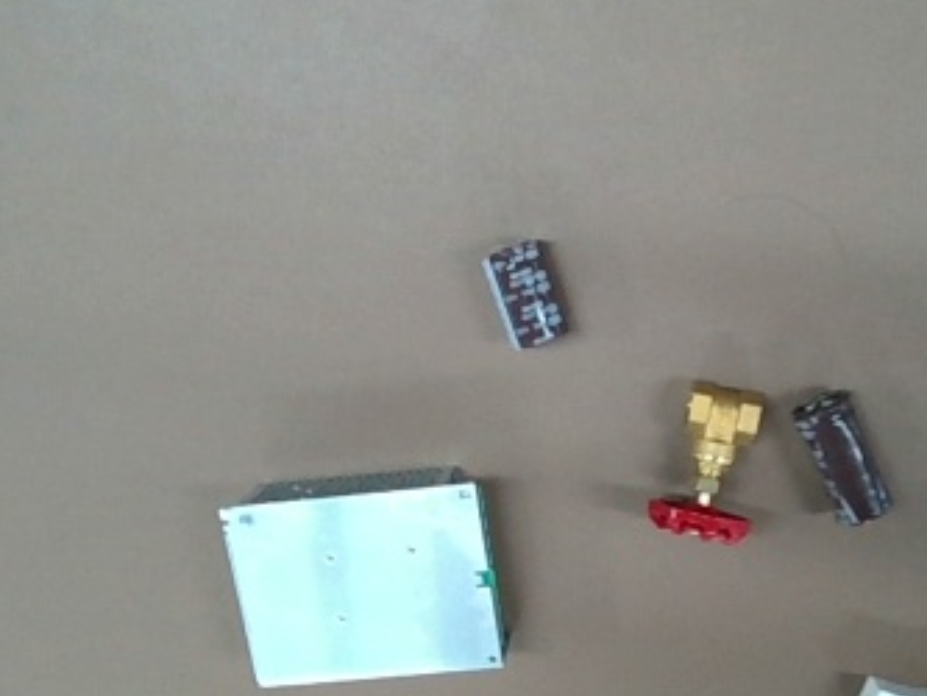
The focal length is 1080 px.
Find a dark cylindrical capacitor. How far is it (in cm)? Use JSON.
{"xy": [825, 416], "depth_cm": 51.9}
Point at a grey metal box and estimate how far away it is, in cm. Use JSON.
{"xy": [366, 580], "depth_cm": 53.7}
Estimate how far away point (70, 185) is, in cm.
53.1
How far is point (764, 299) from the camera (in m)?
0.527
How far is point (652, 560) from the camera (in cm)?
56.6
